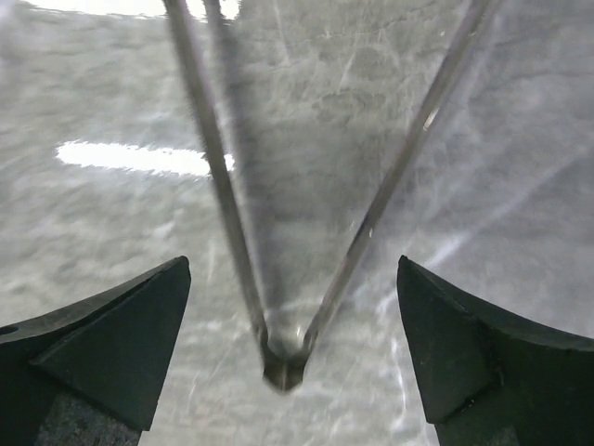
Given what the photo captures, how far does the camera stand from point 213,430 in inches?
10.47

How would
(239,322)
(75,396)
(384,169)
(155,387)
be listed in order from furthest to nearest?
(239,322), (384,169), (155,387), (75,396)

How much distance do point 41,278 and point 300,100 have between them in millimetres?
182

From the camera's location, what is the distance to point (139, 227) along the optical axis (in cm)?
18.6

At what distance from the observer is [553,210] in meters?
0.162

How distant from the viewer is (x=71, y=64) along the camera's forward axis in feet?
0.494

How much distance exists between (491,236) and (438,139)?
0.182 ft

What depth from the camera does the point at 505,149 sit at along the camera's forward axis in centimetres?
15.1

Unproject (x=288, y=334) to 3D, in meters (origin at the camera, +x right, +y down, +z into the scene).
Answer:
(-0.009, 0.066, 0.212)

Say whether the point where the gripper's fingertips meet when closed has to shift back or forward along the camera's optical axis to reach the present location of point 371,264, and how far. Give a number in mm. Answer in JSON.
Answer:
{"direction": "forward", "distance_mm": 35}

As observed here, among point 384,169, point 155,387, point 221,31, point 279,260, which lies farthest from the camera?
point 279,260

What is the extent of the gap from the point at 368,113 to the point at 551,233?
103 mm

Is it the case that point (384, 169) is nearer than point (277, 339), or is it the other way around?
point (384, 169)

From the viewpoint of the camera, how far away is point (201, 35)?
141 millimetres

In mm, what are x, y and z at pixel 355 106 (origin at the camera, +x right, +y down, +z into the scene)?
(21, -47, 148)

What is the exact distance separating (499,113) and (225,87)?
0.364 ft

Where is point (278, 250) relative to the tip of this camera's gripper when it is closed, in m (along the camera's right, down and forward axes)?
(-0.007, -0.004, 0.036)

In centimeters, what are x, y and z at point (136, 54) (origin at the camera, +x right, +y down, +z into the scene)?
(-6.8, -6.7, 14.6)

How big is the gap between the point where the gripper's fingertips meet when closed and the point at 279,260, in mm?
39

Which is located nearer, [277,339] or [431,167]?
[431,167]

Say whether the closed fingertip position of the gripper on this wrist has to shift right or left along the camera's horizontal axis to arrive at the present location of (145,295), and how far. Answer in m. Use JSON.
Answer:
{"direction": "left", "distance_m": 0.042}

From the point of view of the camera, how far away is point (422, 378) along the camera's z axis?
0.117 metres

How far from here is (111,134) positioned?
0.164 m

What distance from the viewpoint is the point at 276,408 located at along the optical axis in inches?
9.71

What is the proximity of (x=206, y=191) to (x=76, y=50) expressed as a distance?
0.077 metres

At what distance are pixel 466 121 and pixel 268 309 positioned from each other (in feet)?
0.449

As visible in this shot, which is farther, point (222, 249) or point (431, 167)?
point (222, 249)
